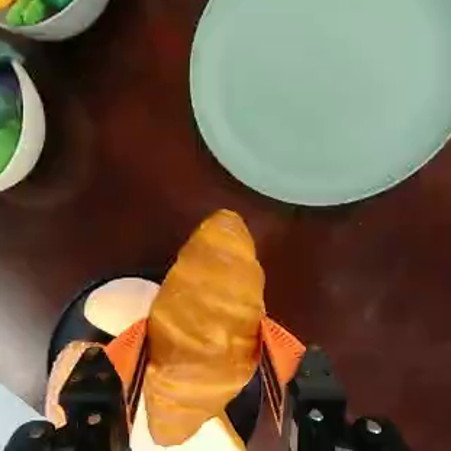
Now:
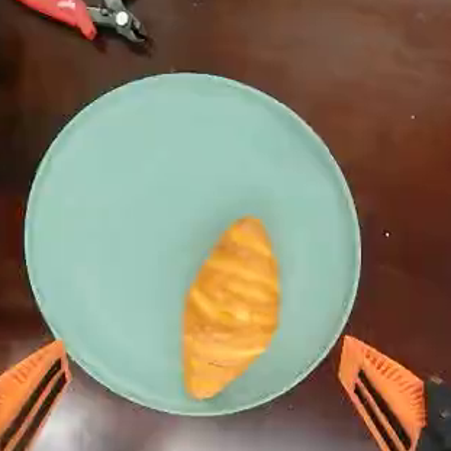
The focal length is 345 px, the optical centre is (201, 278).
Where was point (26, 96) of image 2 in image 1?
out of view
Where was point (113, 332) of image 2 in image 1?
[243, 114]
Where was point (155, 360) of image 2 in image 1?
[268, 148]
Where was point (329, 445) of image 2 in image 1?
[382, 267]
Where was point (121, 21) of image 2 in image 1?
out of view
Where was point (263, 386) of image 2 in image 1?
[351, 193]
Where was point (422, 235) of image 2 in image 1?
out of view
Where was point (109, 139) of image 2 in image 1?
out of view
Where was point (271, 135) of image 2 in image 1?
out of view
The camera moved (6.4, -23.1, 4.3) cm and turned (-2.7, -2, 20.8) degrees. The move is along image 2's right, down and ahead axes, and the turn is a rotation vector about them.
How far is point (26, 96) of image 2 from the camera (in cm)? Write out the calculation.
Match in image 1: out of view, so can't triangulate
Depth by eye ≈ 27.4 cm
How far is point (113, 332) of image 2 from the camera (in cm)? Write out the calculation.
Match in image 1: (243, 114)
Lens distortion: small
Without the rotation = (243, 114) rotated by (2.7, 2, -20.8) degrees = (190, 87)
Disparity in y = 87 − 332 = -245 px
Pixels from centre = 87 − 278 = -191 px
Depth = (focal length × move down − pixels from centre × move ahead) / disparity = (345 × (-23.1) − (-191) × 4.3) / (-245) = (-7969.5 − (-821.3)) / (-245) = -7148.2 / (-245) = 29.2 cm
